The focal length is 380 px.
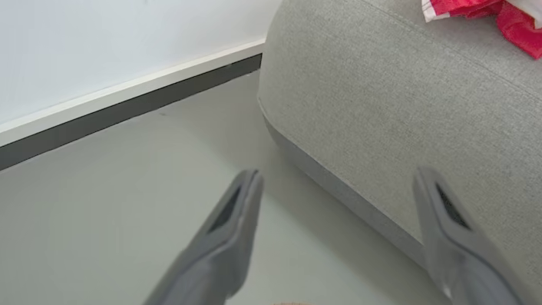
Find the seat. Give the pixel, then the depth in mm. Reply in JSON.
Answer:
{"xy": [529, 110], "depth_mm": 309}

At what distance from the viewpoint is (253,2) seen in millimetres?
710

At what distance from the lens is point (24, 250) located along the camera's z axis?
48.7 centimetres

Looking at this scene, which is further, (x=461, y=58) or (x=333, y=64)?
(x=333, y=64)

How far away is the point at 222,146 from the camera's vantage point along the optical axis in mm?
652

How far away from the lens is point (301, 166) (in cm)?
55.4

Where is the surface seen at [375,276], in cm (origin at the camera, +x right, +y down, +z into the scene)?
(14.8, 17.5, 51.2)

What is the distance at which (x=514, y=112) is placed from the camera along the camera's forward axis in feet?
1.033

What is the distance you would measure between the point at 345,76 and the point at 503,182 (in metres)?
0.197

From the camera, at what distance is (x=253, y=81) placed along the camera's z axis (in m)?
0.794

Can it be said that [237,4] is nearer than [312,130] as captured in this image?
No

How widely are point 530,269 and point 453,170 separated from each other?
0.127m

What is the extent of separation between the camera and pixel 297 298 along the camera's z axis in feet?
1.566

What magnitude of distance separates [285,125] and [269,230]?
0.500 ft

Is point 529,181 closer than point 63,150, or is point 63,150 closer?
point 529,181

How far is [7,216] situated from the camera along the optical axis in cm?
51.6

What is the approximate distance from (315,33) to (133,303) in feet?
1.232

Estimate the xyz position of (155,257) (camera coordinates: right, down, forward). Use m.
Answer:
(-0.144, 0.133, 0.499)
